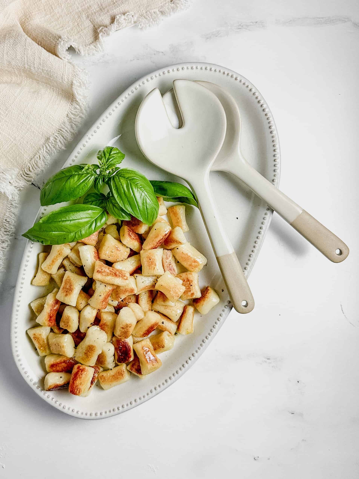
Operator: What does the white oval platter seen at x=228, y=201 measure across in inches?
Robot: about 9.3 inches
Operator: What does the pile of gnocchi seen at x=118, y=302 measure across in inches?
Robot: about 5.6 inches
Operator: How far are the fresh basil sprig seen at x=97, y=203 and the pile of gnocchi seen at x=118, y=302 from each other in inches?
Robot: about 3.9 inches
Operator: Estimate depth: the gnocchi piece seen at x=49, y=310. Use inches.
Robot: about 17.5 inches
